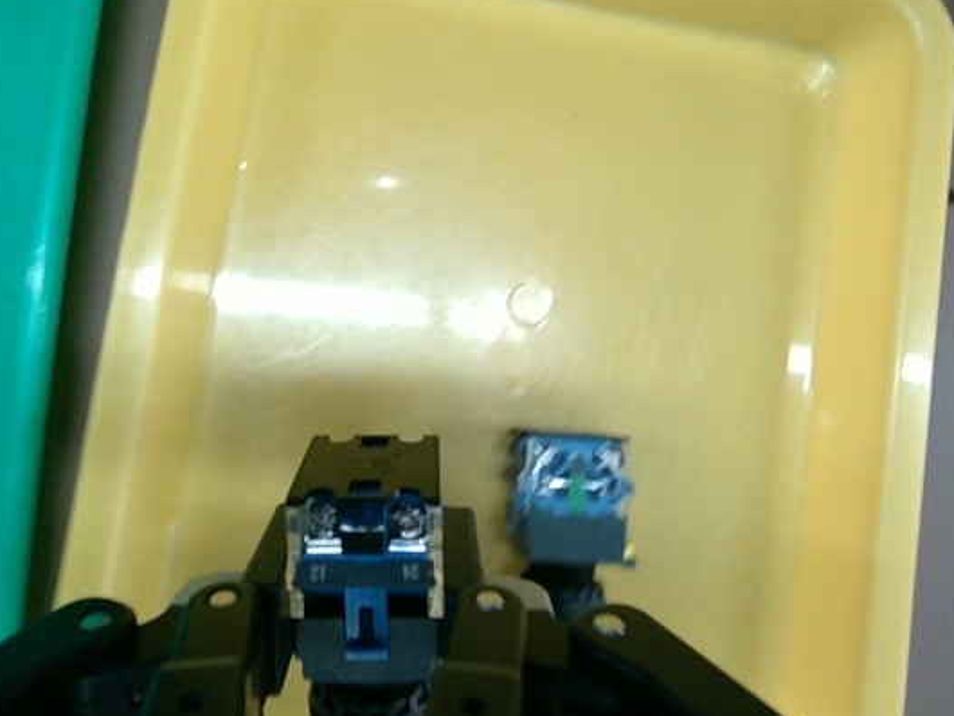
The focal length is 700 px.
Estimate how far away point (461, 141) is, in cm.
25.0
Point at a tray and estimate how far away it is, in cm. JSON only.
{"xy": [504, 155], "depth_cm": 25.1}
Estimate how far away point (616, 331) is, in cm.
25.0
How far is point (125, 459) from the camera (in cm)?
20.9
